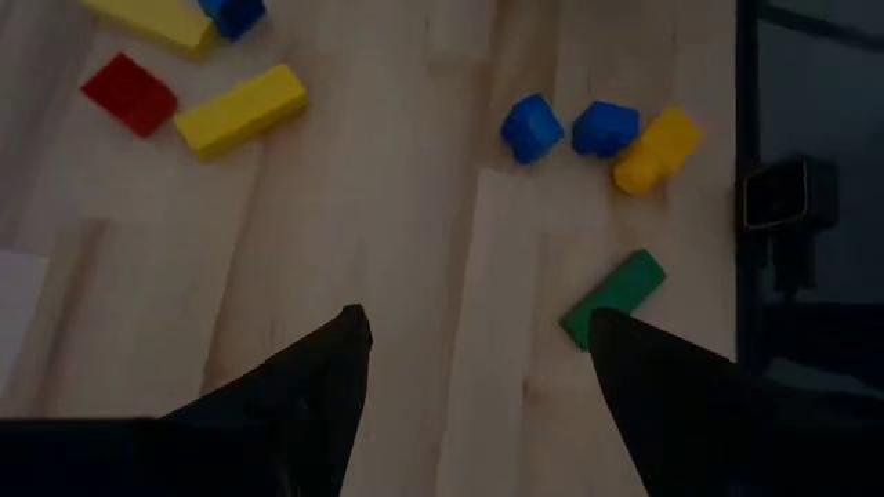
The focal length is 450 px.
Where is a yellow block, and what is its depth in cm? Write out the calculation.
Location: (228, 119)
Endpoints: (187, 140), (300, 83)
Size in pixels = √((300 − 187)² + (140 − 83)²) = 127 px
Real size ≈ 7.4 cm
Depth = focal length × real size ÷ size in pixels = 450 × 7.4 ÷ 127 = 26.2 cm
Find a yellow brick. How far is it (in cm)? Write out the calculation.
Location: (670, 137)
Endpoints: (653, 121), (687, 155)
Size in pixels = √((687 − 653)² + (155 − 121)²) = 48 px
Real size ≈ 3.2 cm
Depth = focal length × real size ÷ size in pixels = 450 × 3.2 ÷ 48 = 30.0 cm
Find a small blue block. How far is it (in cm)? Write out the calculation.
Location: (532, 131)
Endpoints: (515, 105), (546, 153)
Size in pixels = √((546 − 515)² + (153 − 105)²) = 57 px
Real size ≈ 3.6 cm
Depth = focal length × real size ÷ size in pixels = 450 × 3.6 ÷ 57 = 28.4 cm
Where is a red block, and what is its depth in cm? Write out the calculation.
Location: (125, 89)
Endpoints: (115, 116), (148, 73)
Size in pixels = √((148 − 115)² + (116 − 73)²) = 54 px
Real size ≈ 3.0 cm
Depth = focal length × real size ÷ size in pixels = 450 × 3.0 ÷ 54 = 25.0 cm
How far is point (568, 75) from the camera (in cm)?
32.6
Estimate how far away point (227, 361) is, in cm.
25.0
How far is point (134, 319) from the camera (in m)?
0.246
